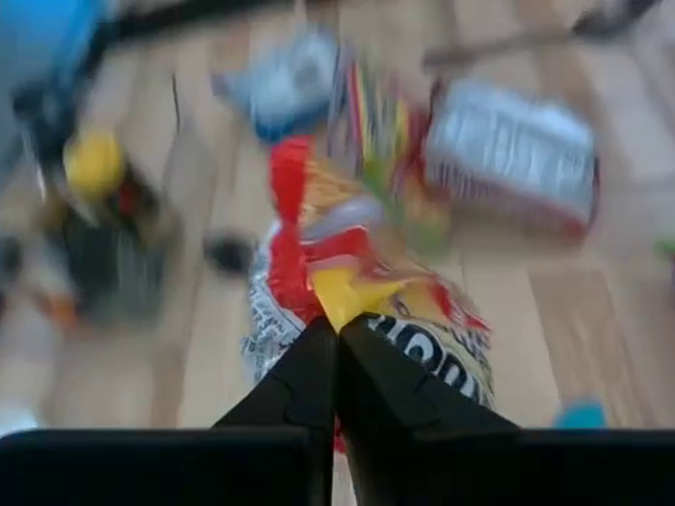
- distance camera to the spot at column 169, row 264: 41 cm.
- distance from camera to the spot at column 101, row 190: 34 cm.
- distance between the spot at column 169, row 264 and the spot at column 449, row 333: 35 cm.
- depth at the spot at column 665, row 425: 27 cm.
